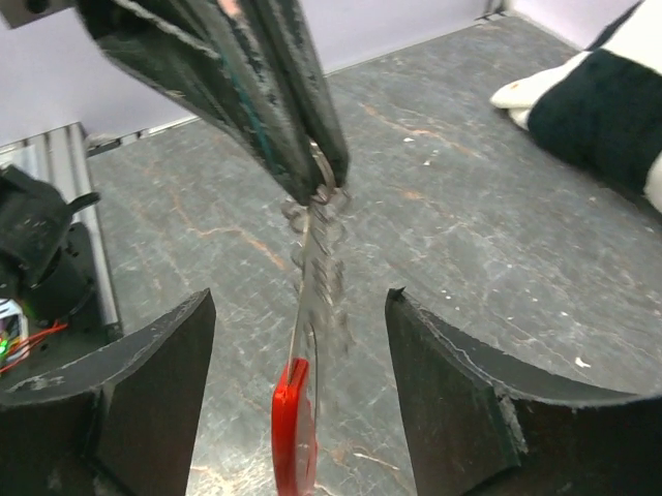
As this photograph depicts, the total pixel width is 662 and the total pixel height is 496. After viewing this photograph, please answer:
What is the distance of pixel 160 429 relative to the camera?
0.297 ft

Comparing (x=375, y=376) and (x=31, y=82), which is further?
(x=31, y=82)

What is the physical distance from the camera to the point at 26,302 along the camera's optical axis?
37.4 cm

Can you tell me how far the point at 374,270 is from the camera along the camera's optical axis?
0.445 meters

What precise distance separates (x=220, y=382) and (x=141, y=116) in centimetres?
46.5

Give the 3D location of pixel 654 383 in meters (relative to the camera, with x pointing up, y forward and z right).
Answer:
(-0.108, 0.369, 0.256)

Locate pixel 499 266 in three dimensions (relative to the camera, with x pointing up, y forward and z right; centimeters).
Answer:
(-1.8, 44.3, 16.2)

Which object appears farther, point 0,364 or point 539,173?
point 539,173

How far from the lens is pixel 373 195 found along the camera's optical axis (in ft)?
1.662

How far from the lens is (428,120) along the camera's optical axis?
585 millimetres

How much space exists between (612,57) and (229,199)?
0.407 meters

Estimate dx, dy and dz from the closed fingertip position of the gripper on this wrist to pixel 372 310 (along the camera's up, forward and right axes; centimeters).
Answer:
(-4.1, 26.9, 4.9)

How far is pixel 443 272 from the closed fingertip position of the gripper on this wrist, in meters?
0.315

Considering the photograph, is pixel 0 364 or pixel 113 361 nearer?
pixel 113 361

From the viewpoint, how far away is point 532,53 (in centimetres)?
67.1

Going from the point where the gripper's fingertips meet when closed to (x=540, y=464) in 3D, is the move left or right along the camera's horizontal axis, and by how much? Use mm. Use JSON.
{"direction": "right", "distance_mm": 37}

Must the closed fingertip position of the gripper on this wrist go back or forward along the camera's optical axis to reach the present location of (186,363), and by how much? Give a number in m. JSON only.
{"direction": "back", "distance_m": 0.040}

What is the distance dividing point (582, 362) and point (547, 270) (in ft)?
0.304

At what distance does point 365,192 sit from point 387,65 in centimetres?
26.5

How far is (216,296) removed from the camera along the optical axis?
0.434 meters

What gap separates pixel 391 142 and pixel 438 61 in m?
0.197

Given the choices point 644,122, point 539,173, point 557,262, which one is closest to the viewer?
point 644,122

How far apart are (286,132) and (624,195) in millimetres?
511

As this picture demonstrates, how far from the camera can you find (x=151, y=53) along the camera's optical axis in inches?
4.62

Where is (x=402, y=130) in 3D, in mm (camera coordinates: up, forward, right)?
(149, 575, 90)

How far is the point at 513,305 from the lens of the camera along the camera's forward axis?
41.6 cm

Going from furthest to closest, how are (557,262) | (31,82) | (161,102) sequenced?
1. (161,102)
2. (31,82)
3. (557,262)
